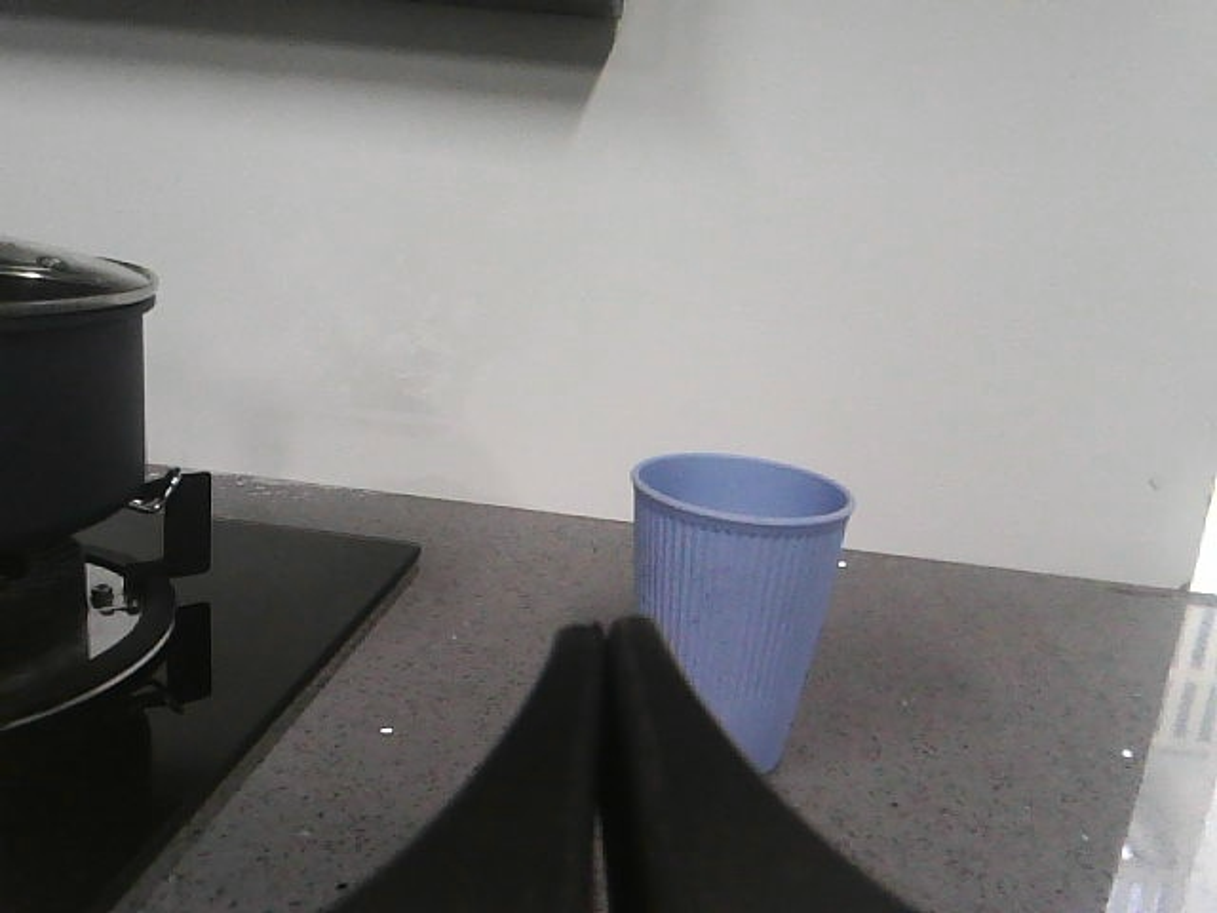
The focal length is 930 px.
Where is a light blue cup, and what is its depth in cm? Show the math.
Location: (736, 533)
Endpoints: (636, 583), (818, 629)
Span in the image = √((818 - 636)² + (629 - 583)²) = 188 px
Actual span ≈ 6.6 cm
Distance = focal length · actual span / span in the image = 930 · 6.6 / 188 = 32.6 cm
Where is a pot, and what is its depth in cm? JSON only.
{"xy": [73, 309], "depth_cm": 32.3}
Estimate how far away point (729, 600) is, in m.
0.314
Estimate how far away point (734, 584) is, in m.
0.312
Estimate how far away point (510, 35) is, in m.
0.561
